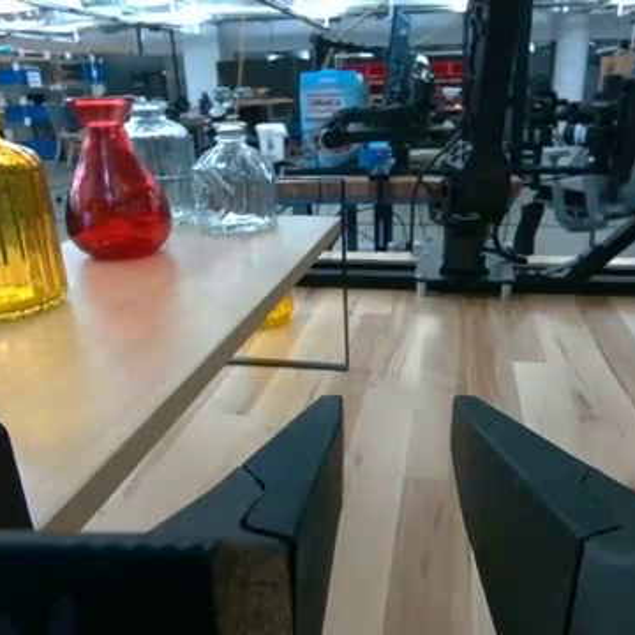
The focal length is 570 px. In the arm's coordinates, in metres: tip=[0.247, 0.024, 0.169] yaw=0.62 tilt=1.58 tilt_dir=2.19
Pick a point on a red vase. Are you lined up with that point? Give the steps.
Red vase: at (120, 219)
Going straight down, the gripper lands: below the picture
Gap right in the picture ≈ -0.161 m
Gap up in the picture ≈ 0.270 m
Picture right, in the arm's axes = (cos(yaw), sin(yaw)) = (cos(0.62), sin(0.62)) = (0.814, 0.581)
Picture up, in the arm's axes = (-sin(yaw), cos(yaw)) = (-0.581, 0.814)
Move = gap right * picture right + gap up * picture up = -0.161 * (0.814, 0.581) + 0.270 * (-0.581, 0.814) = (-0.288, 0.126) m
Goal = tip + move = (0.247, 0.024) + (-0.288, 0.126) = (-0.041, 0.150) m
Distance to move = sqrt((-0.288)^2 + 0.126^2) = 0.314 m
Lined up (within 0.02 m)? 0.314 >= 0.02, so no
